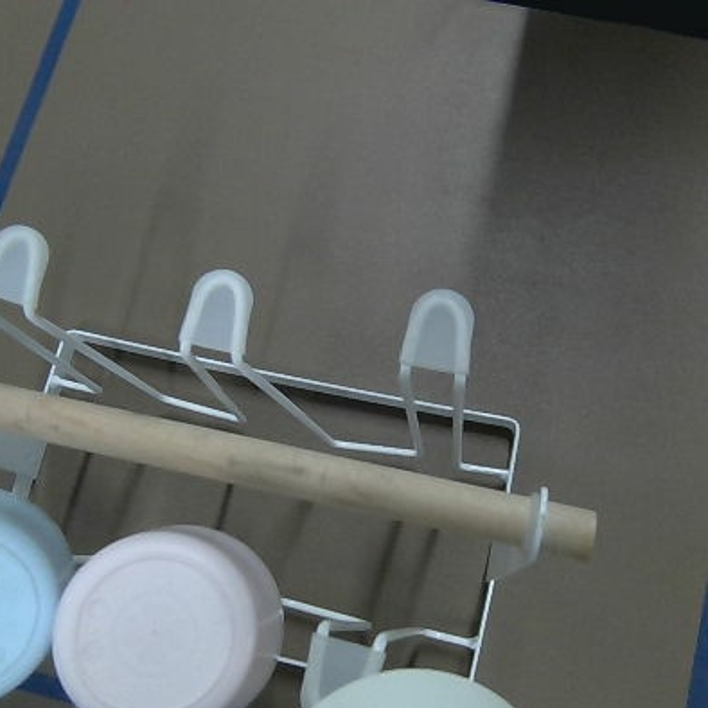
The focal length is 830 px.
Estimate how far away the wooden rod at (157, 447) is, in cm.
23.5
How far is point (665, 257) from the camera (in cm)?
41.5
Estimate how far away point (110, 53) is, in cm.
46.0
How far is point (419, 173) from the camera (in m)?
0.433
